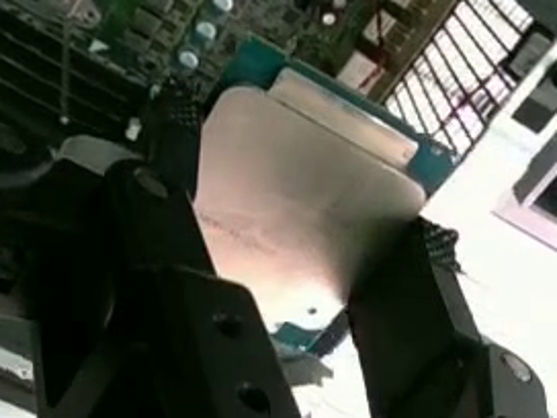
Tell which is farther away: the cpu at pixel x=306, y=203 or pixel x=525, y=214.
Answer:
Pixel x=525, y=214.
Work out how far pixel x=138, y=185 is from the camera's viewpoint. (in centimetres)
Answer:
Around 10.8 cm.
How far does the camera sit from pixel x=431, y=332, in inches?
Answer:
Around 5.2 in.
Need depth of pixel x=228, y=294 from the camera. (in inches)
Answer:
Around 3.6 in.
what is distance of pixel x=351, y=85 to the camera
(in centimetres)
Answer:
Around 33.4 cm.
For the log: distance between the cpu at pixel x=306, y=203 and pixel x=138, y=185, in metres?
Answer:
Around 0.047 m.
